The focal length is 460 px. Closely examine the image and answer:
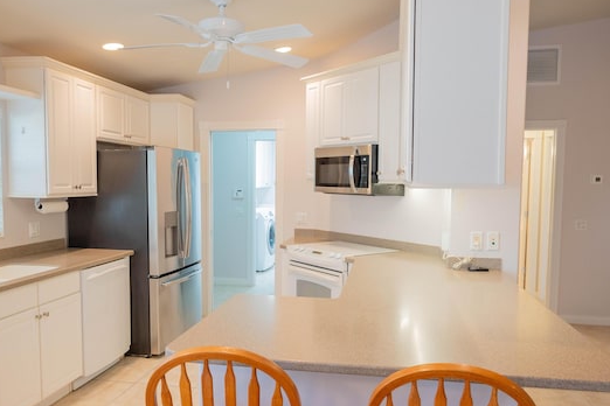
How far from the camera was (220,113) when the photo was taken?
4.81 metres

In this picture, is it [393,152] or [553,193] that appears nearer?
[393,152]

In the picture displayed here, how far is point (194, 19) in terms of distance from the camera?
125 inches

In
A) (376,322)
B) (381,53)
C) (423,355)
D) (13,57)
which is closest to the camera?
(423,355)

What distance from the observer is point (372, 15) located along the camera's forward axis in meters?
3.50

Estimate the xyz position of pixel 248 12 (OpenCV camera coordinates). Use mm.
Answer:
(-374, -1258, 3096)

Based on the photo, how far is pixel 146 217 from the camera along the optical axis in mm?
3705

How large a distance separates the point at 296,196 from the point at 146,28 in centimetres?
208

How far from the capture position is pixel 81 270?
3145mm

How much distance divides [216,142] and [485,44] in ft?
16.2

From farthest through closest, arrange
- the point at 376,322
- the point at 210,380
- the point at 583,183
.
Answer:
the point at 583,183
the point at 376,322
the point at 210,380

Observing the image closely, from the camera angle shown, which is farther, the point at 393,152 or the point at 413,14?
the point at 393,152

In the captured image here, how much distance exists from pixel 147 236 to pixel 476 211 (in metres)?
2.49

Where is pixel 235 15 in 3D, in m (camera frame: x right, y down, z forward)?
(-0.47, -1.26, 3.17)

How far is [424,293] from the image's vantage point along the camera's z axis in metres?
2.19

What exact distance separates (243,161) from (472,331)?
5.08m

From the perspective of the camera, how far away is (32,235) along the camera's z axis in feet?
11.6

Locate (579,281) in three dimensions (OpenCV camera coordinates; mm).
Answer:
(2766, 798, 4678)

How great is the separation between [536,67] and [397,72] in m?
2.11

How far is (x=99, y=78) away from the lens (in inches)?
148

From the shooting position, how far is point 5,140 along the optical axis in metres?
3.27

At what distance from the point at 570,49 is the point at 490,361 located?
14.0 feet
